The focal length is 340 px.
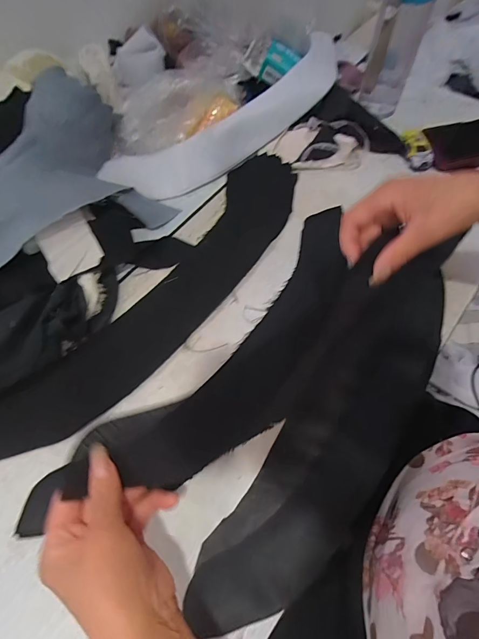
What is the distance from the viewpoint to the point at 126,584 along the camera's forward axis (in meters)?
0.19

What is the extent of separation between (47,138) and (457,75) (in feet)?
3.83

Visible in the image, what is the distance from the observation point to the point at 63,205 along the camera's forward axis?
0.37 m

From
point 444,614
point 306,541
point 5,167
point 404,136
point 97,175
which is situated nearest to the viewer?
point 444,614

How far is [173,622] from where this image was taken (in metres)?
0.20

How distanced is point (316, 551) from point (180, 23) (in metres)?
0.69

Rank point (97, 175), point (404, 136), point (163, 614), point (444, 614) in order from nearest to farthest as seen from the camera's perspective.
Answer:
1. point (163, 614)
2. point (444, 614)
3. point (97, 175)
4. point (404, 136)

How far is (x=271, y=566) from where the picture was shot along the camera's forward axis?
0.28 meters

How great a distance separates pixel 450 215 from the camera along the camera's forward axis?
259 millimetres

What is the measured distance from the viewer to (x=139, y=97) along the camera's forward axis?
18.32 inches

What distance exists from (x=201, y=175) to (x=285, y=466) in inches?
15.04

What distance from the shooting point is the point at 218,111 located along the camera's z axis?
46.5 centimetres

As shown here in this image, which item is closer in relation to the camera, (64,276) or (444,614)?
(444,614)

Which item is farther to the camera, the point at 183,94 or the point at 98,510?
the point at 183,94

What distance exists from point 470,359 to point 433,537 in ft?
1.89

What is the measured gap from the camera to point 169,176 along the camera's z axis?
46.1 cm

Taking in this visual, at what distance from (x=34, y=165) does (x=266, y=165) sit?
285 millimetres

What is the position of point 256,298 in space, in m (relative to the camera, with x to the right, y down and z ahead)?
(0.020, -0.025, 0.393)

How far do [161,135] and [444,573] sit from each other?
565 mm

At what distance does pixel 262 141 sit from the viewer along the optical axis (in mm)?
513

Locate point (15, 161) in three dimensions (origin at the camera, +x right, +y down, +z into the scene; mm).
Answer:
(-237, -167, 358)

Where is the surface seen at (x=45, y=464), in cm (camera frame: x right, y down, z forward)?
(-18.8, 14.0, 32.8)
